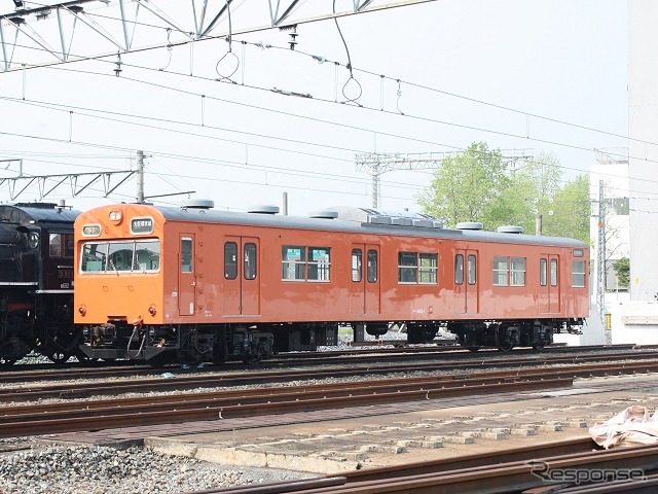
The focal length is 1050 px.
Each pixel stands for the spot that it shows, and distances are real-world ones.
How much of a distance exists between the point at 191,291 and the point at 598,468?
44.3ft

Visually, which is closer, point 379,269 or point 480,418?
point 480,418

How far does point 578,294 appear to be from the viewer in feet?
99.7

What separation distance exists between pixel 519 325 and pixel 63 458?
2102cm

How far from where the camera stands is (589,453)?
848 centimetres

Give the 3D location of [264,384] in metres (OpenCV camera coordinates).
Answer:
(-1.10, 2.35, 17.94)

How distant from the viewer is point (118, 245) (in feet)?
69.5

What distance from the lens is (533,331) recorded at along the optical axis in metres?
29.4

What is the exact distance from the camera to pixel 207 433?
11188 millimetres

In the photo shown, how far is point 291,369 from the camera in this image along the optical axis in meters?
21.2

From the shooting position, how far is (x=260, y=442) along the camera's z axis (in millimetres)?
10477

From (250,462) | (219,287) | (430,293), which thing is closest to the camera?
(250,462)

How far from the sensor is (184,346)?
20.8 meters

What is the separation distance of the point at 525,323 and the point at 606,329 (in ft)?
45.2

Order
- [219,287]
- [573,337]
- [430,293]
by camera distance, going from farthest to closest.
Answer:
1. [573,337]
2. [430,293]
3. [219,287]

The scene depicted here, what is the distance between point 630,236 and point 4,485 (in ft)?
157

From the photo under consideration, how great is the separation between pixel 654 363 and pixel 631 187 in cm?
3207

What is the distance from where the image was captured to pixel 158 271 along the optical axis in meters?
20.1

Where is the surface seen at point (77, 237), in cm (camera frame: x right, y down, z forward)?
(-527, -20, 2197)

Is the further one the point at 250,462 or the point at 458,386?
the point at 458,386

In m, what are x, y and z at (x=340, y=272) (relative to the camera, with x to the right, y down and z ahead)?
(0.26, 0.56, 23.31)

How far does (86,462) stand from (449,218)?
59694 millimetres

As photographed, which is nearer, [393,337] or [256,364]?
[256,364]
